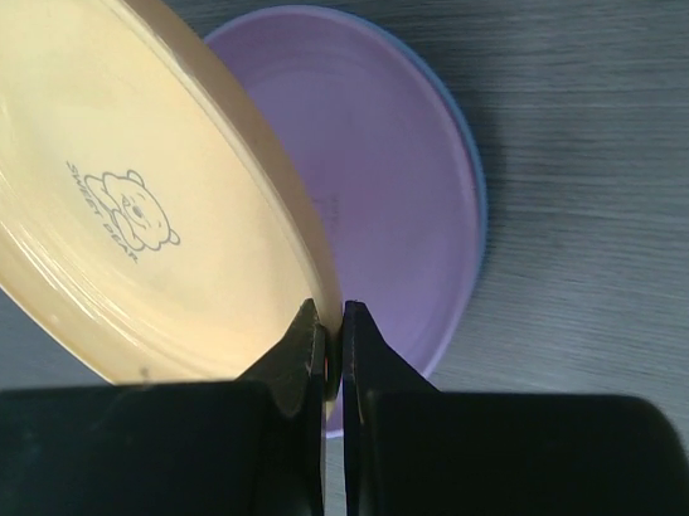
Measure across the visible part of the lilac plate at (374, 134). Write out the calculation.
Physical span ≈ 14.9 cm
Opposite edges: (295, 6), (461, 313)
Span in pixels = √((461 - 295)² + (313 - 6)²) = 349 px
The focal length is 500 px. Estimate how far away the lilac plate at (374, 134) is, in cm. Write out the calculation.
Distance from the camera = focal length · physical span / span in pixels = 500 · 14.9 / 349 = 21.3 cm
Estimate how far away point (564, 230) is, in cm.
21.4
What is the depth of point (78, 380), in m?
0.41
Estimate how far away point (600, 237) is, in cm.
20.8
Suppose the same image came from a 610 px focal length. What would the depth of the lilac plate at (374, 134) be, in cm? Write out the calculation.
Distance from the camera = focal length · physical span / span in pixels = 610 · 14.9 / 349 = 26.0 cm
